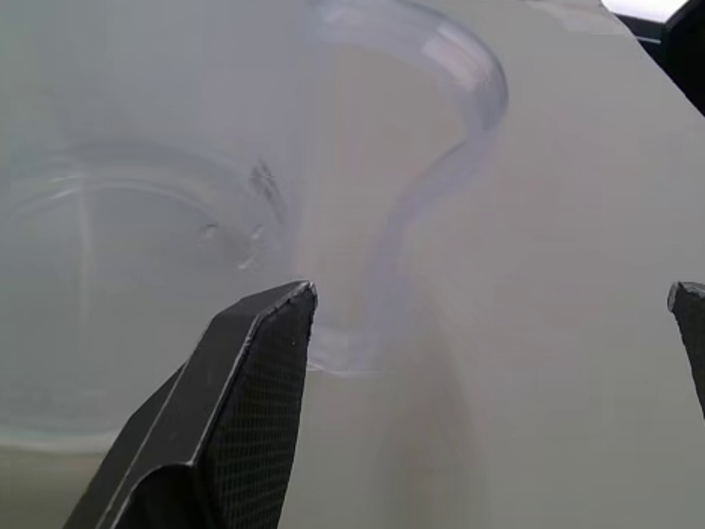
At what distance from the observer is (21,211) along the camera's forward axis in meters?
0.149

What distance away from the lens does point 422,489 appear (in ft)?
0.409

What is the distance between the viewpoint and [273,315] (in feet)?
0.262

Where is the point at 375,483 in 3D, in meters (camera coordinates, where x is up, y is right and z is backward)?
(-0.044, 0.005, -0.122)

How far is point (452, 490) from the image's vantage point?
127 mm

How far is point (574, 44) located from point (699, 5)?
1.776 ft

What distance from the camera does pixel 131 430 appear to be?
0.205 feet

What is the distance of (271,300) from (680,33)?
814mm

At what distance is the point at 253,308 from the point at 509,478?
8.1 cm

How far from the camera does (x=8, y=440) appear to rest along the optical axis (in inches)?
4.66

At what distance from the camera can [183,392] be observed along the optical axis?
6.6 centimetres

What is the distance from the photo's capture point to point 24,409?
0.123m

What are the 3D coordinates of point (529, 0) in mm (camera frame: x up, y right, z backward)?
(158, 107, -346)

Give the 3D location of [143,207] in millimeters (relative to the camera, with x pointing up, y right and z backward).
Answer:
(15, -53, -157)

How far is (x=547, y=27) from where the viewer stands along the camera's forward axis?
0.327 metres

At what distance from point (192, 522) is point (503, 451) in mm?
93
